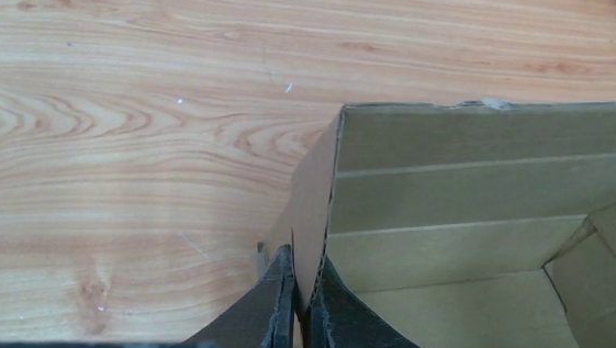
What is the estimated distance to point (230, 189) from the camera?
0.854 feet

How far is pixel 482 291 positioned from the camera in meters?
0.265

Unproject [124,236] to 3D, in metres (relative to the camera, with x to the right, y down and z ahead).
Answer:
(-0.094, 0.032, 0.240)

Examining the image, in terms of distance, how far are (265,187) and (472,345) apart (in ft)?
0.466

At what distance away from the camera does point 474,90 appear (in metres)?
0.320

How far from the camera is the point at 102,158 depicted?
0.251m

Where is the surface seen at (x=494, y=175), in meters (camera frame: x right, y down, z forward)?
(0.066, 0.001, 0.168)

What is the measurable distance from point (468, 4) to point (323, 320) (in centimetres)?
31.5

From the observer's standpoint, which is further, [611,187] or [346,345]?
[611,187]

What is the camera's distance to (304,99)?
0.289 metres

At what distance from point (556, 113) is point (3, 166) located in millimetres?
248

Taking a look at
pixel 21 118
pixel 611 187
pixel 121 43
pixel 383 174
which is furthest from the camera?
pixel 121 43

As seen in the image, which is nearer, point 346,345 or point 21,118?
point 346,345

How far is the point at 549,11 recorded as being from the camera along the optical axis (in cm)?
36.0

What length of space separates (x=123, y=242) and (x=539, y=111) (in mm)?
198

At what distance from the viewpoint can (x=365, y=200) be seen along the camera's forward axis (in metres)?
0.169

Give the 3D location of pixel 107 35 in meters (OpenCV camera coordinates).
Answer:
(-0.116, -0.079, 0.276)

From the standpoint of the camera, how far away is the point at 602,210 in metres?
0.223

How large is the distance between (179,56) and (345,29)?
0.108 meters

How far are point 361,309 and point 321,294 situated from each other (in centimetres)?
1.1

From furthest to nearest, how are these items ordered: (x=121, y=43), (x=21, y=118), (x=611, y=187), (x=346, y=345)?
1. (x=121, y=43)
2. (x=21, y=118)
3. (x=611, y=187)
4. (x=346, y=345)

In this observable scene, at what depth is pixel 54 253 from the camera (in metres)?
0.230

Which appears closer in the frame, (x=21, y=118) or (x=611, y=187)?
(x=611, y=187)
